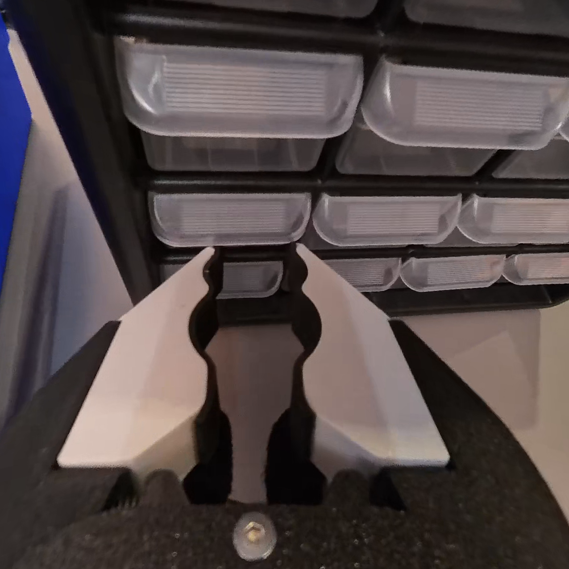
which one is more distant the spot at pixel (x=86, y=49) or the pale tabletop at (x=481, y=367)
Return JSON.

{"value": "pale tabletop at (x=481, y=367)"}

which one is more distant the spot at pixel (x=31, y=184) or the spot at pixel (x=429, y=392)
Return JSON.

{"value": "spot at pixel (x=31, y=184)"}

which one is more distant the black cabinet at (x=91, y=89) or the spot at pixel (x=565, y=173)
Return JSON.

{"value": "spot at pixel (x=565, y=173)"}

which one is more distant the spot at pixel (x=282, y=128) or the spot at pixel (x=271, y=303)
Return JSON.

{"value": "spot at pixel (x=271, y=303)"}

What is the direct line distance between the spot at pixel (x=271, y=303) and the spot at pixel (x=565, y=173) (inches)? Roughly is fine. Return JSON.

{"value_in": 5}

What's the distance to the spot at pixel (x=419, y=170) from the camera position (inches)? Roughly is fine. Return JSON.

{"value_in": 5}

